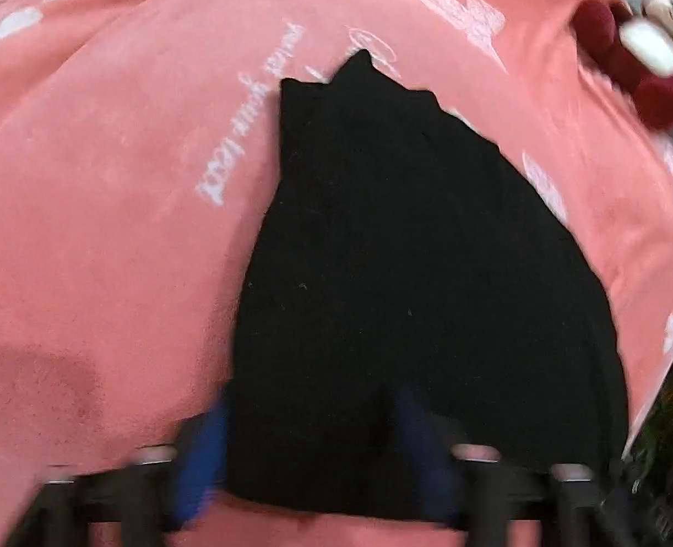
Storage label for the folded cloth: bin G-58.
i need the depth for the spot at pixel (109, 270)
Estimated at 0.117 metres.
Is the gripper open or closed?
It is open.
Are the camera and the pink blanket located at (68, 235) separated by more than 0.05 metres? Yes or no?
Yes
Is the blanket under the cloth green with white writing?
No, the blanket with white writing is pink, not green.
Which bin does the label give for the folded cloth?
The label says the folded cloth goes in bin G-58.
Depth estimate for the black folded garment located at (425, 290), please.
Roughly 0.161 metres from the viewpoint.
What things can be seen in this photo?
A folded dark cloth lies on a pink blanket with white designs, with a dark red and white object in the top right corner and the gripper at the bottom.
Work out how far the spot at pixel (459, 405) is from the camera's viewpoint.
0.151 metres or so.
